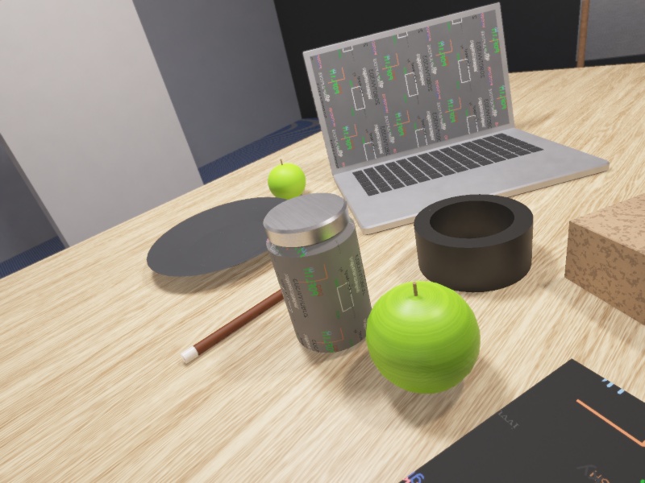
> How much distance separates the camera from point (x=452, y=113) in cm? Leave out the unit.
67.0
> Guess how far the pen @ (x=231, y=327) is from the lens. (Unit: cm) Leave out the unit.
38.0
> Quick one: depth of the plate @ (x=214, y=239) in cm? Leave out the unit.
57.4
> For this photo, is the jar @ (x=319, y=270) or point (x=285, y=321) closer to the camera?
jar @ (x=319, y=270)
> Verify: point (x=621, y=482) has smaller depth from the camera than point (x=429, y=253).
yes
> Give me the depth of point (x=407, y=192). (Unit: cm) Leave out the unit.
54.9
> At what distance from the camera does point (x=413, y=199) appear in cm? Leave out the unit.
52.8
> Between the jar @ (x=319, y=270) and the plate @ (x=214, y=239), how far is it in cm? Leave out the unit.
32.7
